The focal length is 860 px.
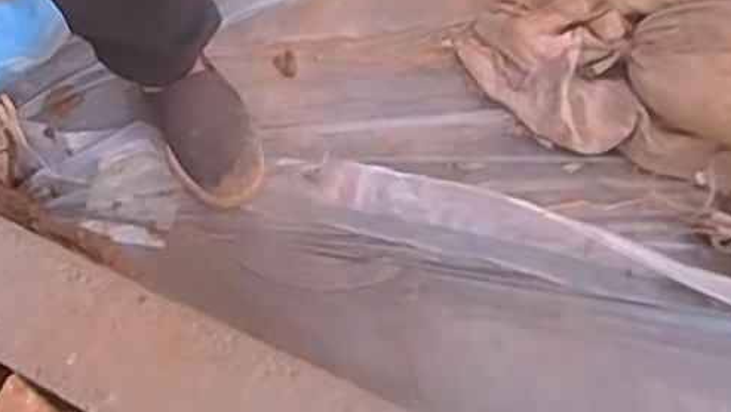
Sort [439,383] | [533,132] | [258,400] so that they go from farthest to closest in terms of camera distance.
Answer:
[533,132]
[439,383]
[258,400]

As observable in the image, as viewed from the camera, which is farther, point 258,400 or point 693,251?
point 693,251

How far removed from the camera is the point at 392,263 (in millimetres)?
858

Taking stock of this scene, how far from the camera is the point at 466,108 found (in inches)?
40.24

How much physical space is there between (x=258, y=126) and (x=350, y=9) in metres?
0.205

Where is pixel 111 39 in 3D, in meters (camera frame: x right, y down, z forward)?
(-0.242, -0.159, 0.806)

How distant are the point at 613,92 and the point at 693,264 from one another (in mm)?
223

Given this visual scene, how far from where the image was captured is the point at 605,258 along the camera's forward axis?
862mm

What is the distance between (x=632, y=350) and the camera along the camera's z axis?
807 mm

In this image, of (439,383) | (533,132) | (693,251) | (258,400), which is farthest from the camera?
(533,132)

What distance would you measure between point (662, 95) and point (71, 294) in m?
0.655

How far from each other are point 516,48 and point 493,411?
453 mm

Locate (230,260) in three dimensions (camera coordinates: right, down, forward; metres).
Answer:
(-0.139, 0.055, 0.869)

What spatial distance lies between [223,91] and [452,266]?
31.4 cm

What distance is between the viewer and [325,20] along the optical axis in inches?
40.86

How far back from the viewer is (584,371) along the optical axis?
0.793 m

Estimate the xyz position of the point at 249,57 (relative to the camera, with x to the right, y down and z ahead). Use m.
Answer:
(-0.135, -0.172, 0.995)

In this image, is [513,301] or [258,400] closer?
[258,400]

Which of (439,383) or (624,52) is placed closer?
(439,383)

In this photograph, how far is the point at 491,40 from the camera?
1.034 metres

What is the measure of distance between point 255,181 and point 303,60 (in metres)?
0.184

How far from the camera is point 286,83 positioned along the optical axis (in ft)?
3.275

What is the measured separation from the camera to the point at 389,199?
0.909m
